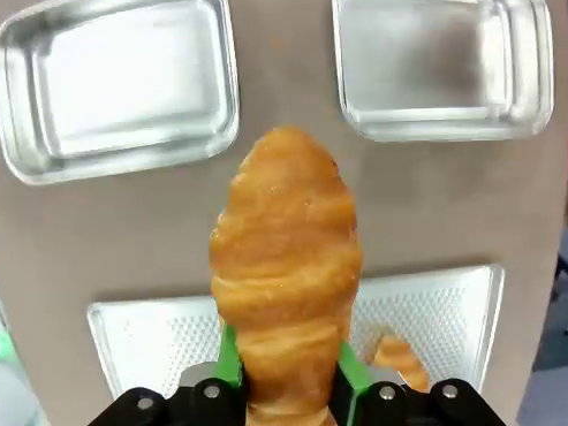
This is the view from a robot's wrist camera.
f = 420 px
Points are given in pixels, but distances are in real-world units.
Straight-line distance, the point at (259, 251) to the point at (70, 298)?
32.6 centimetres.
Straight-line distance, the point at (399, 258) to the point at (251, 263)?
28.5 centimetres.
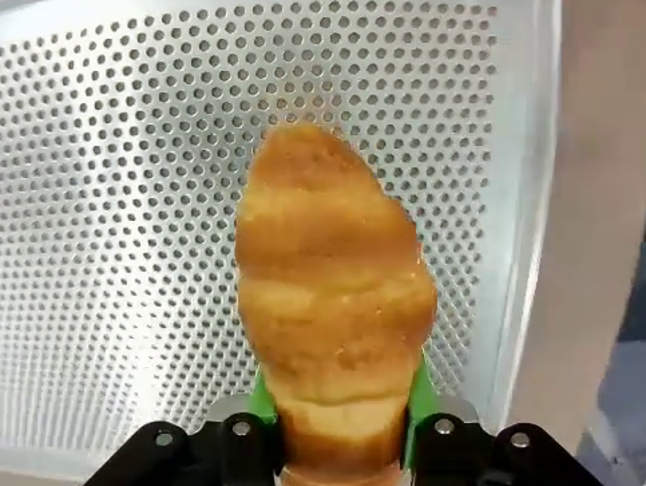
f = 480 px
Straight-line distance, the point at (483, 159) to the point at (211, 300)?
15.5 centimetres.
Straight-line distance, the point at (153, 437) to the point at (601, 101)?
24.7 centimetres.
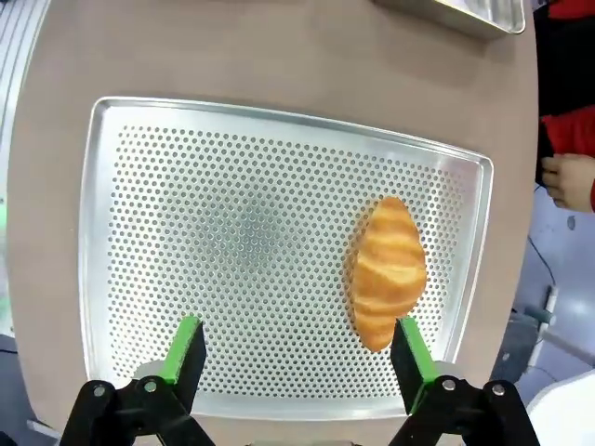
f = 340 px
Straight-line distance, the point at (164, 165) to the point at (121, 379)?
23.0 centimetres.
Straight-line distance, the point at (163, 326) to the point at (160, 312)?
1.5 centimetres.
